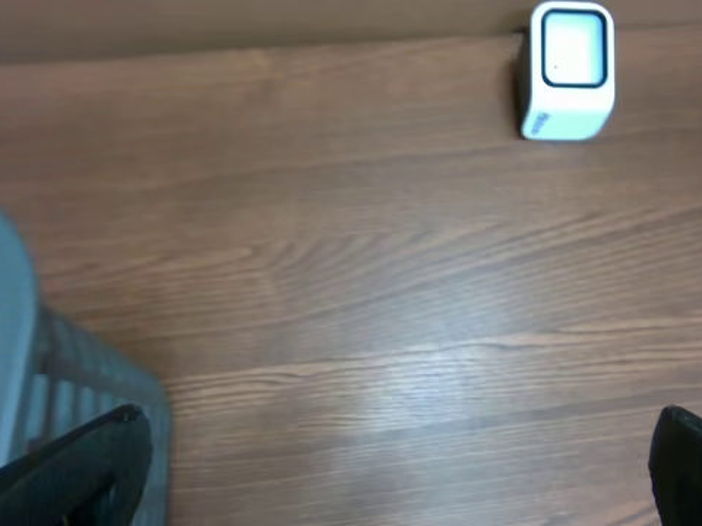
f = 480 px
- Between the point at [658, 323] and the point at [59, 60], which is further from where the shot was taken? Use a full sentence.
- Of the point at [59, 60] and the point at [658, 323], the one farther from the camera is the point at [59, 60].
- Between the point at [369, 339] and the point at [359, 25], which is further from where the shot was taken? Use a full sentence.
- Of the point at [359, 25] and the point at [369, 339], the one farther from the camera is the point at [359, 25].
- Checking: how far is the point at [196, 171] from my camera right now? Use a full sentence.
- The range from the camera to the point at [196, 171] is 52 cm.
